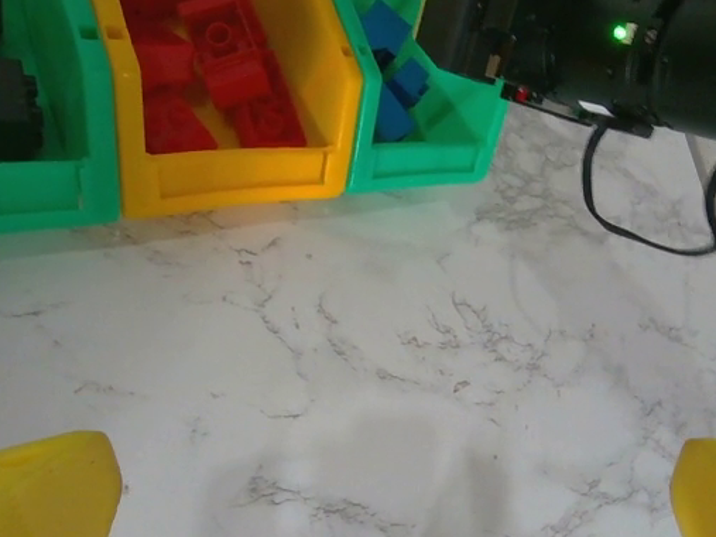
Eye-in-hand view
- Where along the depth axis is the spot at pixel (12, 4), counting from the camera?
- 0.29 meters
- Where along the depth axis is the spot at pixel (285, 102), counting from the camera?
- 0.33 meters
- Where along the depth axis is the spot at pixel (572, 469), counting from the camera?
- 0.37 meters
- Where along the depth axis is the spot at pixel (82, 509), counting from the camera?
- 0.09 meters
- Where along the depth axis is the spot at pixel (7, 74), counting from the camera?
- 0.25 meters
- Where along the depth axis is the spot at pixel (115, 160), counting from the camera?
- 0.24 meters
